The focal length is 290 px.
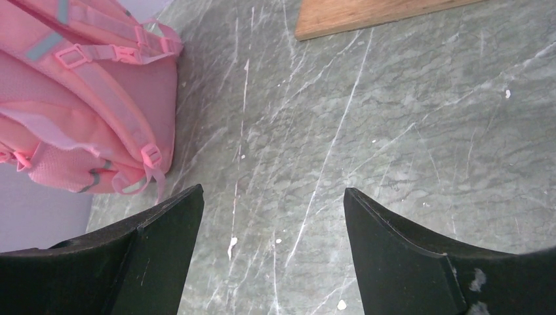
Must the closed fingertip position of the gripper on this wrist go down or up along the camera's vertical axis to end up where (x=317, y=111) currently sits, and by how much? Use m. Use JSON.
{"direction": "up", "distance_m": 0.079}

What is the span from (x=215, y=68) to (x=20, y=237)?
59.6 centimetres

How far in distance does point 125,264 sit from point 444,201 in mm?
277

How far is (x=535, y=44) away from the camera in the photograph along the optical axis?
259 millimetres

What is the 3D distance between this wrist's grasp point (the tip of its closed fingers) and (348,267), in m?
0.203

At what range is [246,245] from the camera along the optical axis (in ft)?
1.296

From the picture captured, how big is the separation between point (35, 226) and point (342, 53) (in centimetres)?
78.6

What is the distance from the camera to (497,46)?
276 mm

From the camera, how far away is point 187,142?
0.536m

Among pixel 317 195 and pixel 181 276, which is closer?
pixel 181 276

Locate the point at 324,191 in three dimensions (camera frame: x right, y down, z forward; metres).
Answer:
(0.050, 0.043, 0.347)

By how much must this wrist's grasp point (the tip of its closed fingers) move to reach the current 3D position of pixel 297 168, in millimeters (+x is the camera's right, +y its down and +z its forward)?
(25, -3, 228)

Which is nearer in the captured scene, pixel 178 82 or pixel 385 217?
pixel 385 217

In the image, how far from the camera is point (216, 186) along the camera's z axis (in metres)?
0.460

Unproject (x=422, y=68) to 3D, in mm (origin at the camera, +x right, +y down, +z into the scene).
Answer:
(155, -97, 314)

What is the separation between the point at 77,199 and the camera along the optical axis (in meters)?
0.741

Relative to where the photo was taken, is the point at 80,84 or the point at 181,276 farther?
the point at 80,84

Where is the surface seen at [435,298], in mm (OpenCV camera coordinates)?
(33, 31, 61)

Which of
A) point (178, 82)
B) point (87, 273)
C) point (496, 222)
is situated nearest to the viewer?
point (87, 273)

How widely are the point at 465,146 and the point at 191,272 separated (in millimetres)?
413

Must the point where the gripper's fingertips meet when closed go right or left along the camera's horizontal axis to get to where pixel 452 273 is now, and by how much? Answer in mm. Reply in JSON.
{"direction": "right", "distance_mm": 38}

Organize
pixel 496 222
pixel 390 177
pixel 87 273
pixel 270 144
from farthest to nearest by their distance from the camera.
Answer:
pixel 270 144 → pixel 390 177 → pixel 496 222 → pixel 87 273

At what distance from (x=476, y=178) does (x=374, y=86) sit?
0.491 ft

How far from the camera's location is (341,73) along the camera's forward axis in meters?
0.375

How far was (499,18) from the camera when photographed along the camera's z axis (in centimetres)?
28.1

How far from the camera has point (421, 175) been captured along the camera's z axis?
28.8cm

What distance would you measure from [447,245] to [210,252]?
0.410 meters
